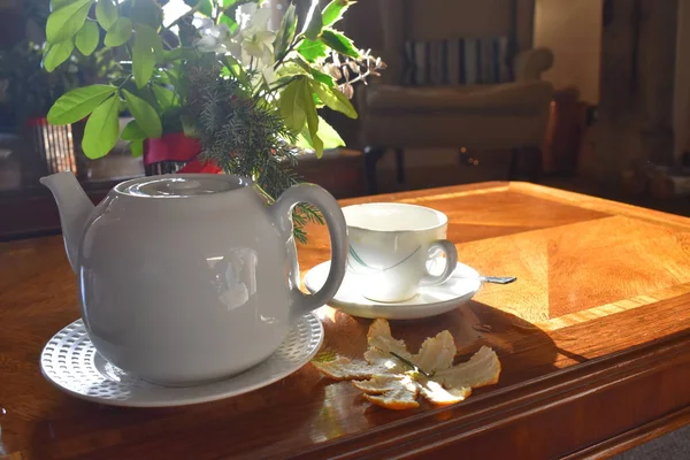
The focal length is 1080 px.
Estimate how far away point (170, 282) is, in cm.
70.3
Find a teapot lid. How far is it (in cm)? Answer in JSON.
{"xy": [181, 185], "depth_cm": 75.4}
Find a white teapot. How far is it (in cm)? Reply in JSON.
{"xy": [190, 271], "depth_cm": 70.5}
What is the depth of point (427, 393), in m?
0.740
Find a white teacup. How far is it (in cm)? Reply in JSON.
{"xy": [397, 248], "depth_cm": 87.8}
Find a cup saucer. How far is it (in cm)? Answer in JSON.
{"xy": [135, 392], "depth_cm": 72.6}
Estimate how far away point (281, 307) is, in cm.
75.0
